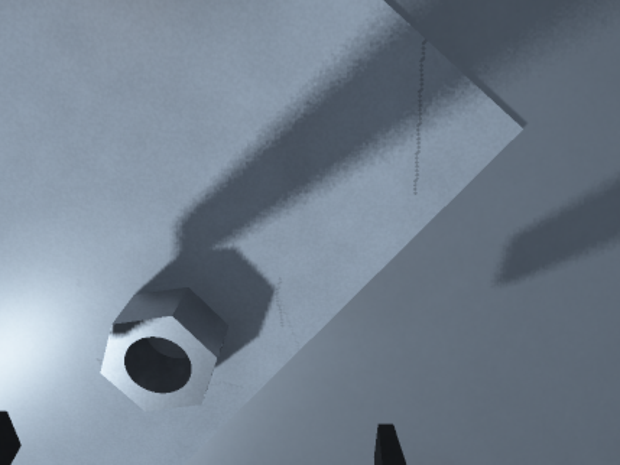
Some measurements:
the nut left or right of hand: left
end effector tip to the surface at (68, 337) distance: 53 millimetres
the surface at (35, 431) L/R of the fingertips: left
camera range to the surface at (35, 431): 150 millimetres
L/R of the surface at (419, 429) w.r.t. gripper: right
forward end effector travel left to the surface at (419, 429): 26 millimetres
